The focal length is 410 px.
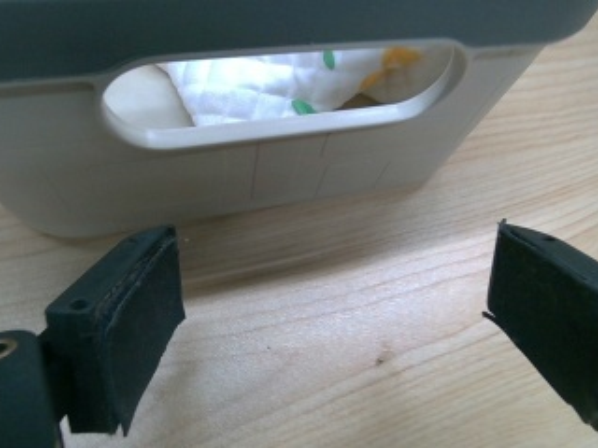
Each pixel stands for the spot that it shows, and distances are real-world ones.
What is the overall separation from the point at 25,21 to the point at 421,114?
3.69 inches

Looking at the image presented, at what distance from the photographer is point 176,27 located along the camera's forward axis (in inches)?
2.80

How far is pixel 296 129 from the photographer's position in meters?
0.107

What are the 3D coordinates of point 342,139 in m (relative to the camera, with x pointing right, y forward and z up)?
(0.012, 0.116, 0.024)

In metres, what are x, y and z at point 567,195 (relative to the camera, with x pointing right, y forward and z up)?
(0.121, 0.183, 0.013)

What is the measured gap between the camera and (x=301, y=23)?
7.7cm

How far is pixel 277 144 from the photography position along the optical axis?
0.110 meters

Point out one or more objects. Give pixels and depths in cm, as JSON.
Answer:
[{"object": "white cloth", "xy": [271, 84], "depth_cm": 15.0}]

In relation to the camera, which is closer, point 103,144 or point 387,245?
point 103,144

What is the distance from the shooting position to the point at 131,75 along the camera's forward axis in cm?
17.4

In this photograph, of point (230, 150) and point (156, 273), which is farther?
point (230, 150)

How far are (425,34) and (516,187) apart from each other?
4.69 inches

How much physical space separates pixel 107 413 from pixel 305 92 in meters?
0.120

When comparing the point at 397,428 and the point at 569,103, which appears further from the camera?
the point at 569,103

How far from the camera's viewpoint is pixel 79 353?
6.3cm

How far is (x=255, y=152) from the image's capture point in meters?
0.112

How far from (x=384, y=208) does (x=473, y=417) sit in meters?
0.079

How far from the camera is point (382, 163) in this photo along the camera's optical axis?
0.140 m
